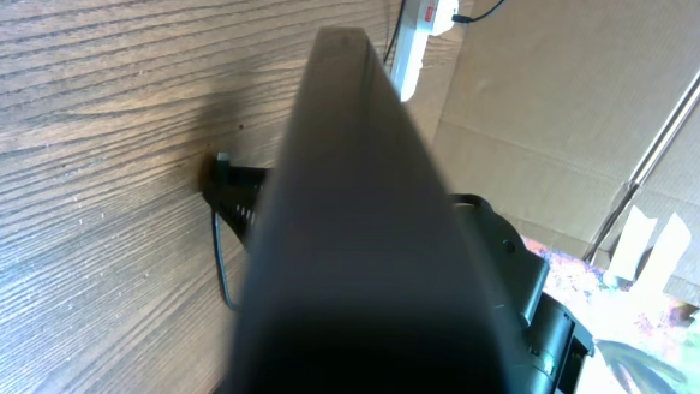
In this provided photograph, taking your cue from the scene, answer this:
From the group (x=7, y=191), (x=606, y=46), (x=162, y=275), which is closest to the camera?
(x=7, y=191)

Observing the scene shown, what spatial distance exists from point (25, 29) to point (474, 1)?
2.799ft

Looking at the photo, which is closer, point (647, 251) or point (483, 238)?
point (483, 238)

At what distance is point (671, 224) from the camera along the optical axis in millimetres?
820

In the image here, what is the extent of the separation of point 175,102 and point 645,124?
2.878 ft

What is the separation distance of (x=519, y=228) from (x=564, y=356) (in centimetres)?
76.8

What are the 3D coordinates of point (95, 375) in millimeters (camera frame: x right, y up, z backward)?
(-185, -129, -274)

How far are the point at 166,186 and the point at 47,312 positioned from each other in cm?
10.1

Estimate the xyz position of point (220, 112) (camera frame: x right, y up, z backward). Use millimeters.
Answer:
(-96, 63, -287)

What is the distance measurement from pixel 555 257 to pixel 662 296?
0.23m

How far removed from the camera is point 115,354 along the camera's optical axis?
0.28 meters

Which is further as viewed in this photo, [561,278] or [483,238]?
[561,278]

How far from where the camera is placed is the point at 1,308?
198mm

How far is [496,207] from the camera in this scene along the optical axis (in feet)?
3.24

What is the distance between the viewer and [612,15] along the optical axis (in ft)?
2.42

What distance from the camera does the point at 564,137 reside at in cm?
85.4

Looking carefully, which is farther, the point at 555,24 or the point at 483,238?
the point at 555,24

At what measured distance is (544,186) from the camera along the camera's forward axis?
914 mm

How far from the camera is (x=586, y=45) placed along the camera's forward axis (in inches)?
30.44

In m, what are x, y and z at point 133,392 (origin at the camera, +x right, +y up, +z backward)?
(-0.182, -0.164, -0.319)

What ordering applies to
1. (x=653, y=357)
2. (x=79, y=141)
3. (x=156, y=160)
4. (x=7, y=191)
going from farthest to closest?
(x=653, y=357) → (x=156, y=160) → (x=79, y=141) → (x=7, y=191)

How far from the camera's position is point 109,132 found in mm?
215

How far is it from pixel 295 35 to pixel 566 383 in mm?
336
